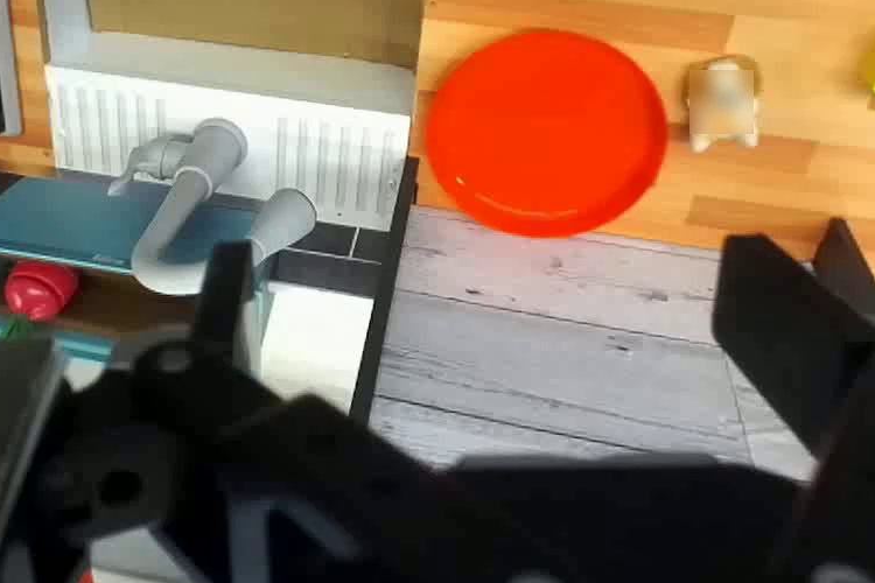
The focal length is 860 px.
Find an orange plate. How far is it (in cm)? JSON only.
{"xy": [548, 113], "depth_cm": 68.2}
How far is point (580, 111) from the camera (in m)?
0.68
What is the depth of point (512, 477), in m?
0.10
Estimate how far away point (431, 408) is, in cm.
59.5
